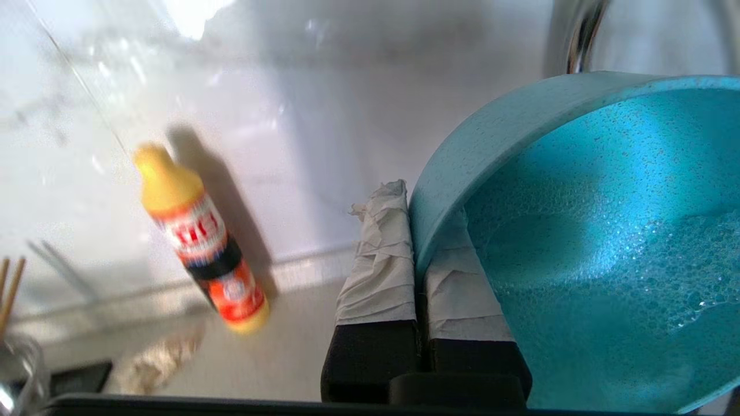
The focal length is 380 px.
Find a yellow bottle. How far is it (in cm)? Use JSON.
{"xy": [176, 200], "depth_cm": 38.1}
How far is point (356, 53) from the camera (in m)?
0.393
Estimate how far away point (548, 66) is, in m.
0.423
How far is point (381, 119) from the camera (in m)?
0.436
